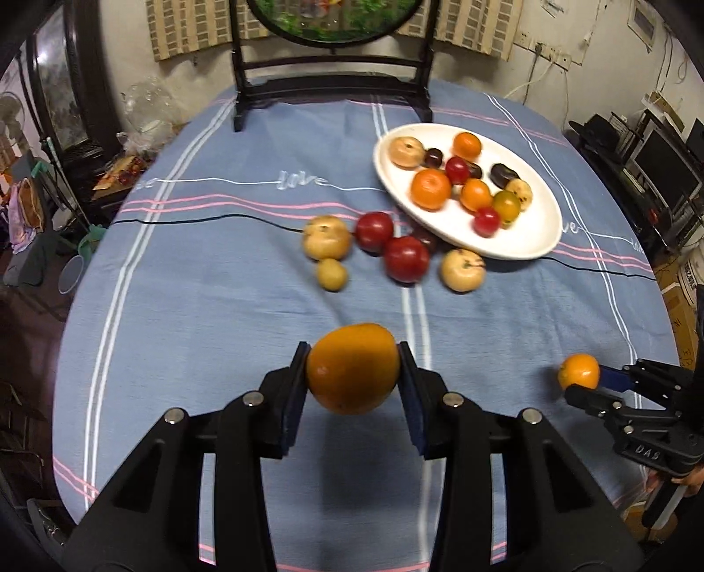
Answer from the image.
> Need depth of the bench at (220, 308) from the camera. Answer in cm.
21.6 centimetres
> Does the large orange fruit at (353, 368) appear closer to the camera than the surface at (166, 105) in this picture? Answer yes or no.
Yes
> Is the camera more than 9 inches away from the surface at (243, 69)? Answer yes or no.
Yes
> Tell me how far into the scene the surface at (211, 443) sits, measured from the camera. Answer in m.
0.063 metres
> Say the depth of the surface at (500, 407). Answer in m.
0.181 metres
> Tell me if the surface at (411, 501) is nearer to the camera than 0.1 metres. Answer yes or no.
No
